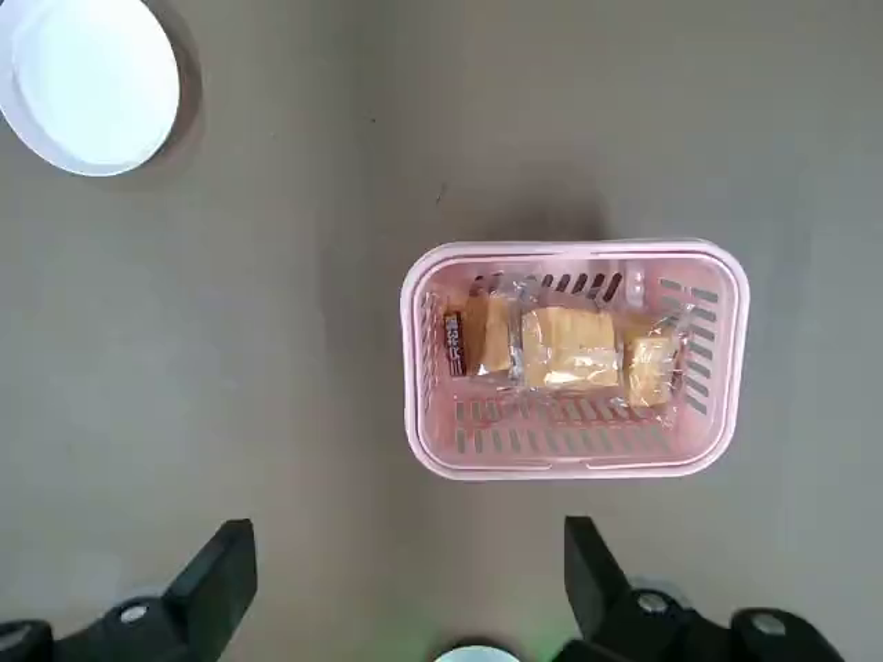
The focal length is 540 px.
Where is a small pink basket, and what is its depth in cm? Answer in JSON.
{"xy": [471, 435], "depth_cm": 50.9}
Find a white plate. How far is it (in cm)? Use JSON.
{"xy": [90, 86], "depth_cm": 52.9}
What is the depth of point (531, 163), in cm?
53.7
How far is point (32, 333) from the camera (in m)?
0.590
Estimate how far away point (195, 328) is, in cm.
58.7
